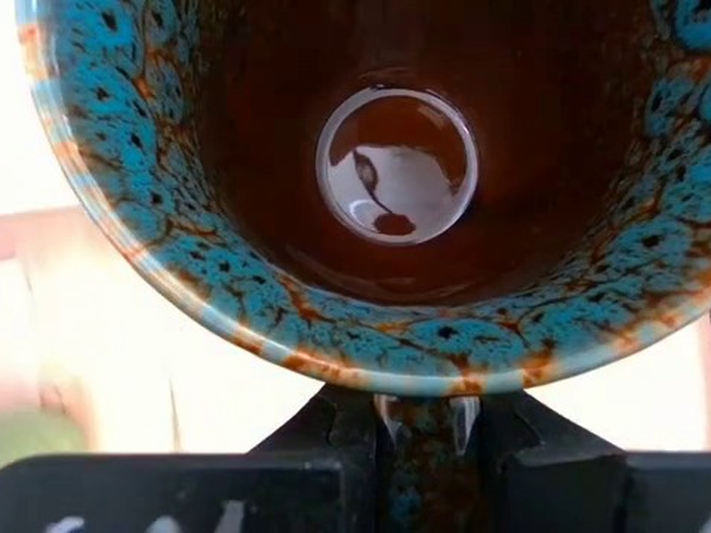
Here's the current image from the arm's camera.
In camera coordinates, the point at (705, 279) has a depth of 6.1 cm.
In camera coordinates, the point at (148, 326) has a depth of 33.6 cm.
The vector from the point at (154, 347) to the point at (179, 141) has a length of 27.8 cm.
The photo places the point at (154, 347) at a depth of 33.7 cm.
Checking the point at (24, 396) against the point at (701, 295), the one with less depth is the point at (701, 295).
From the lens, the point at (689, 234) is about 7.0 cm away.
